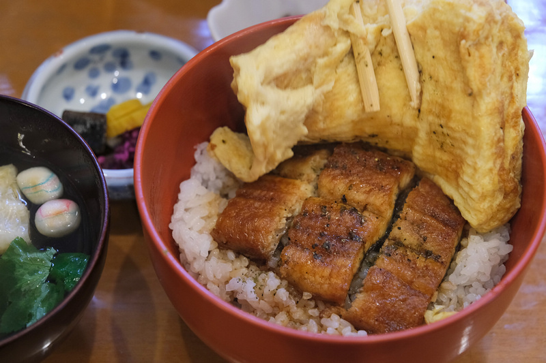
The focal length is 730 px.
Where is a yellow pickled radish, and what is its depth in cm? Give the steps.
Pixel: (125, 117)
Edge pixels: (106, 129), (150, 102)
Size in pixels = sqrt((150 - 106)**2 + (129 - 102)**2) = 52 px
Actual size ~ 2.2 cm
Depth = focal length * actual size / size in pixels = 730 * 2.2 / 52 = 30.9 cm
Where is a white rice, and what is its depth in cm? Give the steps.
Pixel: (276, 289)
Edge pixels: (175, 240), (489, 289)
Size in pixels = sqrt((489 - 175)**2 + (289 - 240)**2) = 318 px
Actual size ~ 10.7 cm
Depth = focal length * actual size / size in pixels = 730 * 10.7 / 318 = 24.6 cm
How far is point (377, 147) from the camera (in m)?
0.26
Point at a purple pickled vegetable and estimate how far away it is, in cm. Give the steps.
Pixel: (121, 152)
Edge pixels: (107, 168), (139, 127)
Size in pixels = sqrt((139 - 107)**2 + (168 - 127)**2) = 52 px
Actual size ~ 2.2 cm
Depth = focal length * actual size / size in pixels = 730 * 2.2 / 52 = 30.9 cm
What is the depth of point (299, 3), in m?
0.34
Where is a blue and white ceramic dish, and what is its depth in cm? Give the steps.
Pixel: (108, 80)
Edge pixels: (49, 110), (183, 42)
Size in pixels = sqrt((183 - 49)**2 + (110 - 42)**2) = 150 px
Actual size ~ 6.8 cm
Depth = focal length * actual size / size in pixels = 730 * 6.8 / 150 = 33.1 cm
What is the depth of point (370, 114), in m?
0.25
